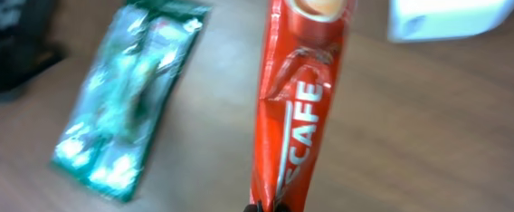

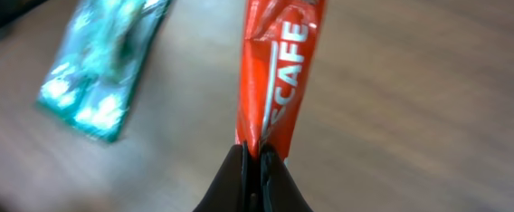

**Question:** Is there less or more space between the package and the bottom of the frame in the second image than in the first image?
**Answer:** more

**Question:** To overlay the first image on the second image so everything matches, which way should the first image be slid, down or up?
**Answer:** up

